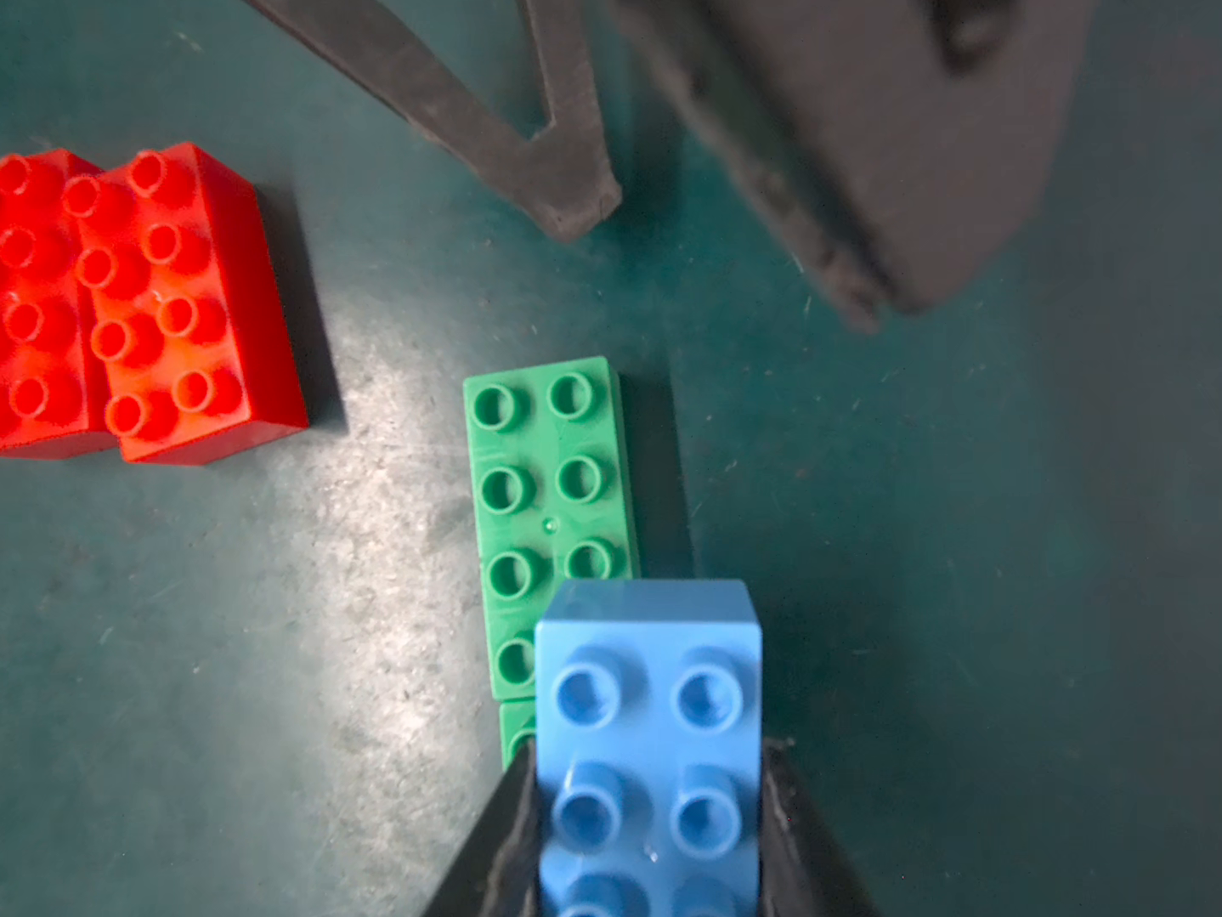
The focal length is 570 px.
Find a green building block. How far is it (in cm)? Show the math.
Position in the image: (544, 414)
Endpoints: (478, 536), (632, 521)
Apparent size = sqrt((632 - 478)**2 + (536 - 521)**2) = 155 px
True size ~ 3.4 cm
Depth = focal length * true size / apparent size = 570 * 3.4 / 155 = 12.5 cm
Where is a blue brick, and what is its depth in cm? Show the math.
Position in the image: (646, 648)
Endpoints: (537, 775), (759, 775)
Apparent size = 759 - 537 = 222 px
True size ~ 3.0 cm
Depth = focal length * true size / apparent size = 570 * 3.0 / 222 = 7.7 cm
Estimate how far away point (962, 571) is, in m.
0.138
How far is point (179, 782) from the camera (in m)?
0.148
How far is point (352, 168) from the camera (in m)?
0.157
